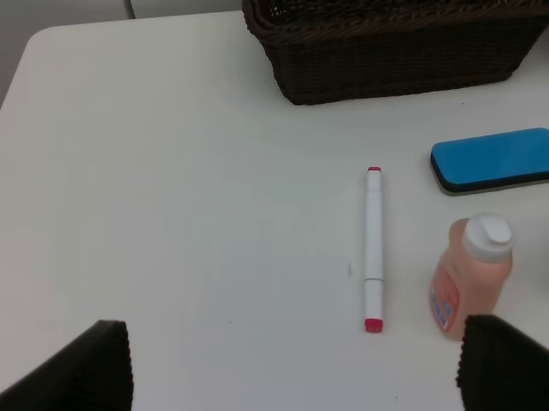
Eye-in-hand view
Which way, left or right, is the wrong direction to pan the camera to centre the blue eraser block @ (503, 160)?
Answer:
left
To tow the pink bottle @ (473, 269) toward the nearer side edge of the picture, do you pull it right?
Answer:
yes
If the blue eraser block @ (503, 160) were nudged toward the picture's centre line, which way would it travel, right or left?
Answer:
left
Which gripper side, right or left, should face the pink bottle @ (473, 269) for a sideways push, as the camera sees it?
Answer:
right
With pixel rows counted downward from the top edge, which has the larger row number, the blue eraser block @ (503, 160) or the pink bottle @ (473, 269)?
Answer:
the pink bottle
